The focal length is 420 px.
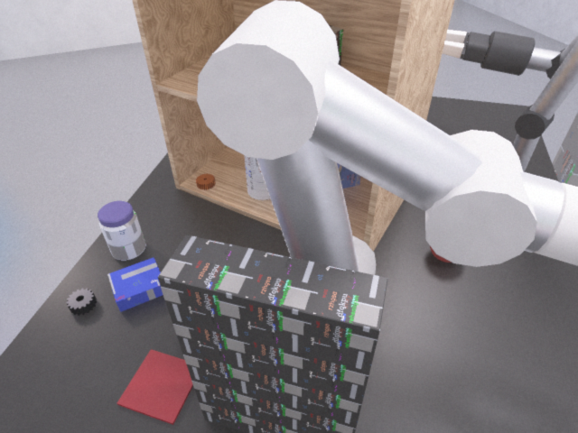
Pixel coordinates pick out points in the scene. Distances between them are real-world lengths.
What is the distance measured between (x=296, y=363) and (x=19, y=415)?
0.43 meters

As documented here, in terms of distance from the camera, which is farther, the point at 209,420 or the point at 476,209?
the point at 209,420

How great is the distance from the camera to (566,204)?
398 mm

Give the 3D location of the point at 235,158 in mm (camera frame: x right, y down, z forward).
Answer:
(-127, -138, 1005)

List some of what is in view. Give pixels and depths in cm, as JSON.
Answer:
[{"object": "box", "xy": [273, 336], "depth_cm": 37.8}, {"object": "gear", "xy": [205, 181], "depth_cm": 91.3}, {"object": "tile", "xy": [158, 387], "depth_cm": 59.5}]

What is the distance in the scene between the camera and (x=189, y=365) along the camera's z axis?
0.47m

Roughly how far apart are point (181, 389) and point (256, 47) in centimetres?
48.2

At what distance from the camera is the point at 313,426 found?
1.568ft

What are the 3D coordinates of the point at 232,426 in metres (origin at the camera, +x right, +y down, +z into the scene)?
(-0.073, 0.273, 0.551)

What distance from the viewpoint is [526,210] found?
0.38 m

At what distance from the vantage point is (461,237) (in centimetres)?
41.9

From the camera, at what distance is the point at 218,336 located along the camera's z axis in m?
0.41

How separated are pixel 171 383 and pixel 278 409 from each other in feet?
0.65

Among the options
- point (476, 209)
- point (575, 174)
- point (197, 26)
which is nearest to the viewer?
point (476, 209)

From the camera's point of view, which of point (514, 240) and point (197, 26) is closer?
point (514, 240)

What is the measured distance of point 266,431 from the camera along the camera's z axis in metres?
0.53

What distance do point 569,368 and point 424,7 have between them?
21.52 inches

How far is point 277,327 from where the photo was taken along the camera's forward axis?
0.36 meters
